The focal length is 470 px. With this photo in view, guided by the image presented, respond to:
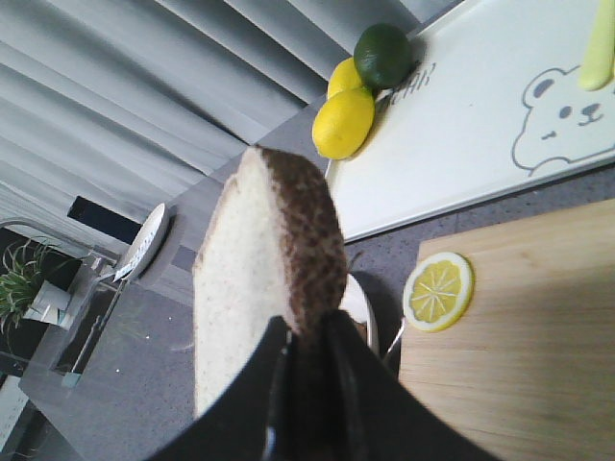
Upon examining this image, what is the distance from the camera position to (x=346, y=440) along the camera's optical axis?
64 mm

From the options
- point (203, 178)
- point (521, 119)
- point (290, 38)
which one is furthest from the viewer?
point (203, 178)

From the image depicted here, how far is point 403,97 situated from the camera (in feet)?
1.729

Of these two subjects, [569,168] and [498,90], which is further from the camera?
[498,90]

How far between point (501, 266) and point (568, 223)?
0.046 meters

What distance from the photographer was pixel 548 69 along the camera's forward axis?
1.208ft

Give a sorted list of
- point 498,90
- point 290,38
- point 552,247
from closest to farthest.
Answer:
point 552,247 → point 498,90 → point 290,38

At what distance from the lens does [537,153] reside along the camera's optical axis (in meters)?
0.334

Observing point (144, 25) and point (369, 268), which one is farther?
point (144, 25)

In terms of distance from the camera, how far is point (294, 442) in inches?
2.53

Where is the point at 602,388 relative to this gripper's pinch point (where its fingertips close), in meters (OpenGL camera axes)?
(0.134, -0.046, -0.103)

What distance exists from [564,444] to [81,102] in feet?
3.205

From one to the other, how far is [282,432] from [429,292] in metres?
0.275

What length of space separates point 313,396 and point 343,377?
0.016m

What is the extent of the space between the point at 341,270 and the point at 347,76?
0.482 metres

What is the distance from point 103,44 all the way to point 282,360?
2.827 feet

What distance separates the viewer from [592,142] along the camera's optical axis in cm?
30.1

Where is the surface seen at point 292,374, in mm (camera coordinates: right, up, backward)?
(-2, -27, -84)

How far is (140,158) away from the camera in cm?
108.9

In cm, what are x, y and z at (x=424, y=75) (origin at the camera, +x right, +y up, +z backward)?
(12.9, 15.6, -51.3)

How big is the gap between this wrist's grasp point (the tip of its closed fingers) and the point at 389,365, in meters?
0.239

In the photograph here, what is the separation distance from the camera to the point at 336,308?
0.352 feet

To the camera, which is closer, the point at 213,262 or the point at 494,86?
the point at 213,262

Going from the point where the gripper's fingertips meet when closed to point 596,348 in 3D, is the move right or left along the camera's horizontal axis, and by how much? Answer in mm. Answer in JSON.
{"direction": "right", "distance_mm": 137}

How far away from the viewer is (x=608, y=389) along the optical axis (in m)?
0.217

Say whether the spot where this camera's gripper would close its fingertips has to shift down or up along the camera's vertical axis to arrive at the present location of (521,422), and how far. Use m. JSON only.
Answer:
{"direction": "down", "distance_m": 0.071}

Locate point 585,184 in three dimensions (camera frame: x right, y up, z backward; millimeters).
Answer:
(174, 21, -295)
